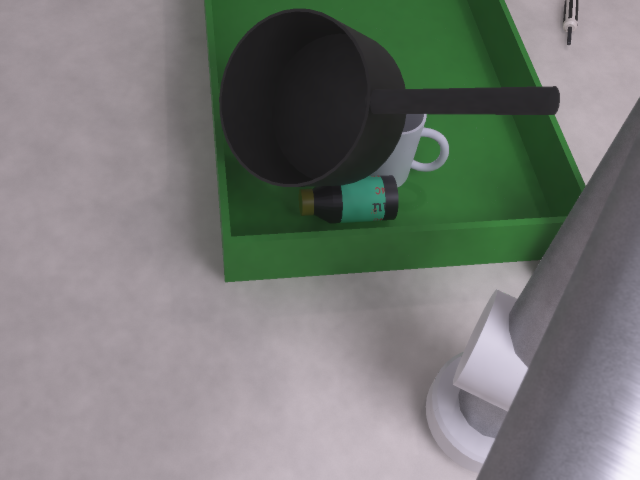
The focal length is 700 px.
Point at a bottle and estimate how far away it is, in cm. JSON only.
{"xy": [352, 201], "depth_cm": 76.0}
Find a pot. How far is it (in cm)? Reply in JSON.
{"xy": [320, 101], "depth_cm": 75.8}
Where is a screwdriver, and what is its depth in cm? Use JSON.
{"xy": [570, 18], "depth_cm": 102.3}
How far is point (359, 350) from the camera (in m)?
0.714
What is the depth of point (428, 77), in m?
0.948
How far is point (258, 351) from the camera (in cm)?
70.3
